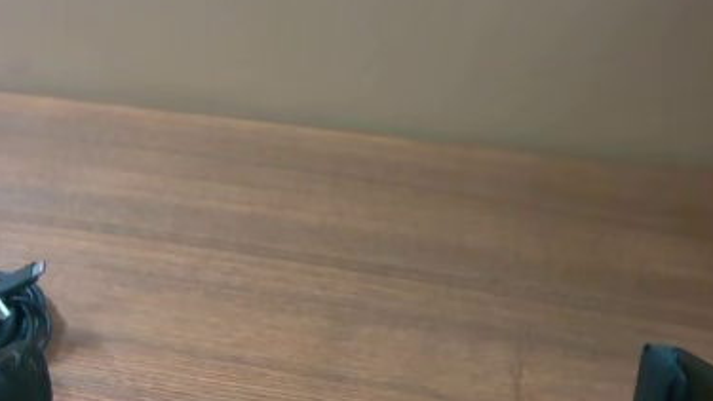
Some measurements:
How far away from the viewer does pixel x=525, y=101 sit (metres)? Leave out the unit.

0.617

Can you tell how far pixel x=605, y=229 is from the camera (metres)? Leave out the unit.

0.508

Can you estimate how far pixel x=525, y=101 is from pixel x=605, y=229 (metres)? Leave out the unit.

0.168

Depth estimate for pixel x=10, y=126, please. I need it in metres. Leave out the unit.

0.588

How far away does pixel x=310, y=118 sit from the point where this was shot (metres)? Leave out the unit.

0.651

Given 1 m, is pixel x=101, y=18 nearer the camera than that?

yes

